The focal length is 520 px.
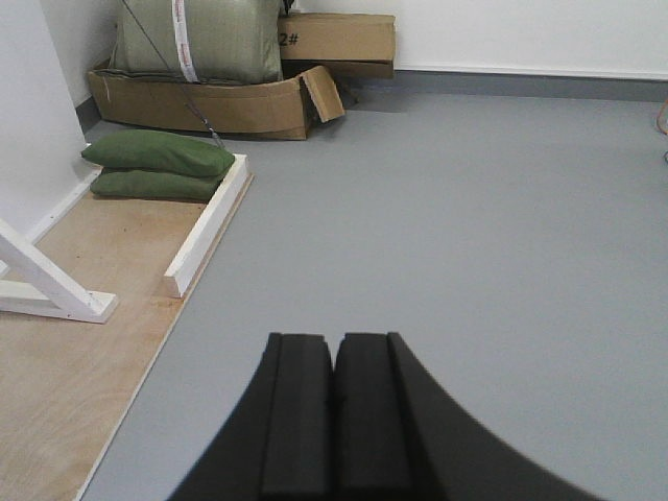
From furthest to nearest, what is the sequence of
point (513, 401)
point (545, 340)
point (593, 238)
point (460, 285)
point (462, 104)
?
point (462, 104)
point (593, 238)
point (460, 285)
point (545, 340)
point (513, 401)

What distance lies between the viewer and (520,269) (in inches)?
58.17

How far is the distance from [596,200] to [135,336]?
1.494 m

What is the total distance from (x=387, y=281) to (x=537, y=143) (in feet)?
3.449

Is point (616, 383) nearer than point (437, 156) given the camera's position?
Yes

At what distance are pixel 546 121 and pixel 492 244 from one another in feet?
3.139

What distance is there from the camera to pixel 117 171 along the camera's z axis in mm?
1765

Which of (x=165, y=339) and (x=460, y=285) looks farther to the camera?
(x=460, y=285)

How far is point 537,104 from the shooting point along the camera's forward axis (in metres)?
2.385

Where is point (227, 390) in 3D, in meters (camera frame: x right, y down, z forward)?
(-0.238, 0.352, 1.165)

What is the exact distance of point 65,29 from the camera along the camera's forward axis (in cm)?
202.9

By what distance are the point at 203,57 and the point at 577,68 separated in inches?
64.55

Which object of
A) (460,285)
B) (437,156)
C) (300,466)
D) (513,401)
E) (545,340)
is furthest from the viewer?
(437,156)

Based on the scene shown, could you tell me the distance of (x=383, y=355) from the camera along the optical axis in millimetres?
132

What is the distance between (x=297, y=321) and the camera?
4.364 ft

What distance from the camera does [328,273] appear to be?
147.9 centimetres

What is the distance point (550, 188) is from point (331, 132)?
904 mm

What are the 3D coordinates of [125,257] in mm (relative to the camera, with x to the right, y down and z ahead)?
(-610, 69, 1531)

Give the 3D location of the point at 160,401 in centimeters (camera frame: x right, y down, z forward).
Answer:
(-38.1, 36.9, 114.7)

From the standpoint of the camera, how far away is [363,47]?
7.020ft

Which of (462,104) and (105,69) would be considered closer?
(105,69)

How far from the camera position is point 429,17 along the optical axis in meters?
2.321

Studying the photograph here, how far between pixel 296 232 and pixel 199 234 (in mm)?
308
